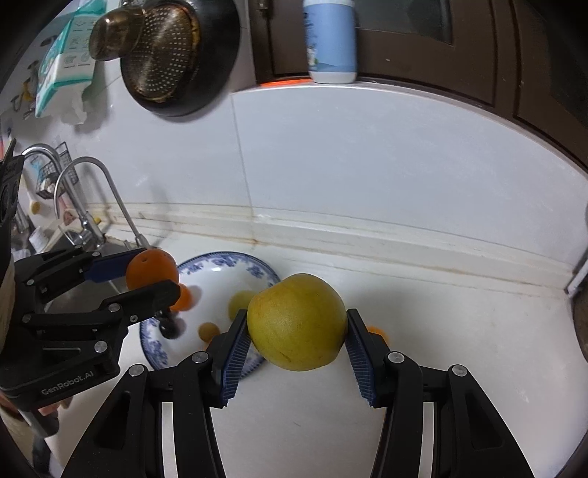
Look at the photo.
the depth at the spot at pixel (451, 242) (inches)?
Approximately 11 in.

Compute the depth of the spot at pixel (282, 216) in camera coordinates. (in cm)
Around 35 cm.

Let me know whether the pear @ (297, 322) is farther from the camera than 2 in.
Yes

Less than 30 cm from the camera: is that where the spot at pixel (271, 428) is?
Yes

